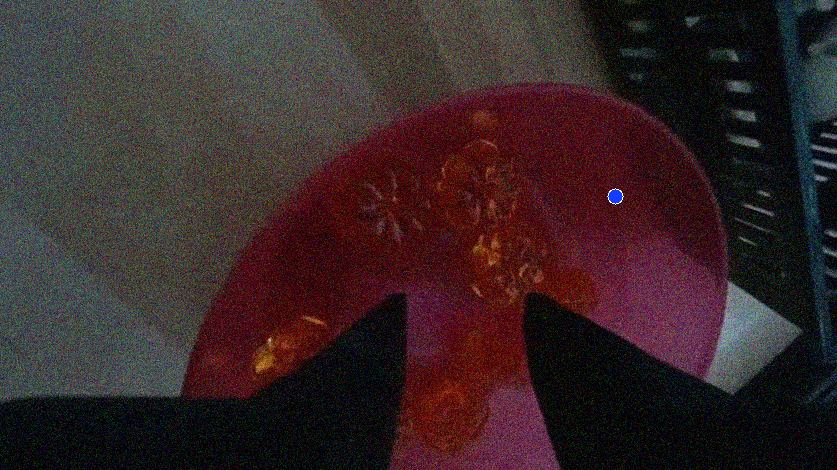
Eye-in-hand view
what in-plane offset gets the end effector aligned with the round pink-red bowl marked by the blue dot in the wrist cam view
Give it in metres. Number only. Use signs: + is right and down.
(+0.039, -0.027)
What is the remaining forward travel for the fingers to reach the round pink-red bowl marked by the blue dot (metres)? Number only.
0.010
